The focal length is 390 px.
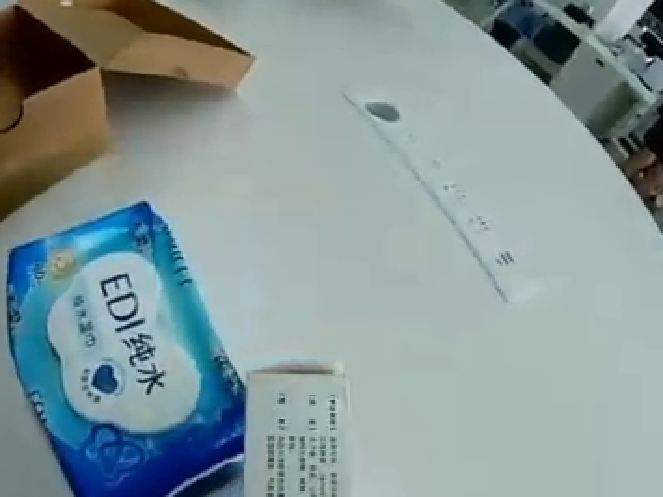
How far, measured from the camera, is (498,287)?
13.41 inches

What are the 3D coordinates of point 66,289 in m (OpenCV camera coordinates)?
(-0.151, 0.015, 0.189)

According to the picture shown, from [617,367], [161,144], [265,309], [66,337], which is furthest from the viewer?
[617,367]

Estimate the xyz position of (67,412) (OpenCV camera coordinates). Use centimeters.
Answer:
(-13.2, 7.5, 15.2)

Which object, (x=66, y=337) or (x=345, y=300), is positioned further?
(x=345, y=300)

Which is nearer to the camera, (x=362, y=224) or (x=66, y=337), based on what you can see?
(x=66, y=337)

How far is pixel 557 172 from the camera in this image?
52.6 centimetres

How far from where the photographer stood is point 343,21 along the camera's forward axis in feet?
1.926

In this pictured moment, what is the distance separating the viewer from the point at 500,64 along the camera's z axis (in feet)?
2.381

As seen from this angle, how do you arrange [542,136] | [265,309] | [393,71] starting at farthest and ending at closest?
[542,136]
[393,71]
[265,309]

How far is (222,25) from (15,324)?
1.568ft

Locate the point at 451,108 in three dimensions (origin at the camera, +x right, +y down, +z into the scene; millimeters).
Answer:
(164, -199, 505)

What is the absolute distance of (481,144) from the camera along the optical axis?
1.561ft

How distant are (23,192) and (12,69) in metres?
0.272

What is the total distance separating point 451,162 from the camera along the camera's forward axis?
1.392 ft

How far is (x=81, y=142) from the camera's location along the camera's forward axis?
0.864 feet

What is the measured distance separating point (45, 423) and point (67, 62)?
0.311 metres

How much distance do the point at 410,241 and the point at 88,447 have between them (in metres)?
0.283

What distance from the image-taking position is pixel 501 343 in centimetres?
30.7

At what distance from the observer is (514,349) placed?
0.309 m

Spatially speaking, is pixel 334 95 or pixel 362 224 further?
pixel 334 95

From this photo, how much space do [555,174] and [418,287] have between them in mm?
371

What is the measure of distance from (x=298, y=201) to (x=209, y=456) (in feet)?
0.697
